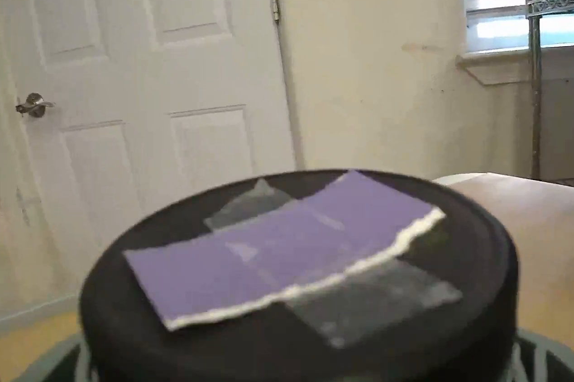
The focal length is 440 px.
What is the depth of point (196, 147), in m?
1.16
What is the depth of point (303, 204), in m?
0.09
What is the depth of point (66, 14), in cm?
109.8
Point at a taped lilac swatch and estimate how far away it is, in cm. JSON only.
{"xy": [282, 269], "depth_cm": 6.6}
